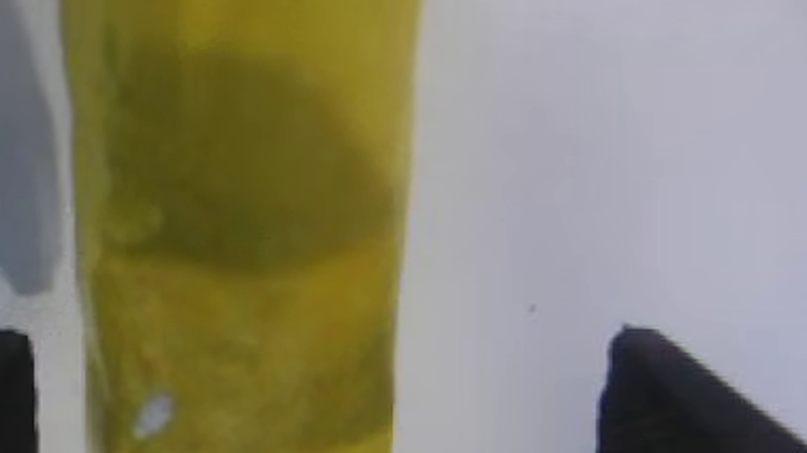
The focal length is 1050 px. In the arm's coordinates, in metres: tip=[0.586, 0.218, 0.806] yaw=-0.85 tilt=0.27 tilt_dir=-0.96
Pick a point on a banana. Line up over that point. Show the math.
Banana: at (248, 77)
Spot straight below the gripper: (321, 406)
Error right in the picture ≈ -0.009 m
Error up in the picture ≈ 0.043 m
Picture right, in the arm's axes = (cos(yaw), sin(yaw)) = (cos(-0.85), sin(-0.85)) = (0.660, -0.751)
Picture up, in the arm's axes = (-sin(yaw), cos(yaw)) = (0.751, 0.660)
Move = error right · picture right + error up · picture up = -0.009 · (0.660, -0.751) + 0.043 · (0.751, 0.660) = (0.026, 0.035) m
Target = tip + move = (0.586, 0.218) + (0.026, 0.035) = (0.612, 0.253) m
Distance to move = √(0.026² + 0.035²) = 0.044 m
Already lined up (within 0.02 m)? 0.044 ≥ 0.02, so no
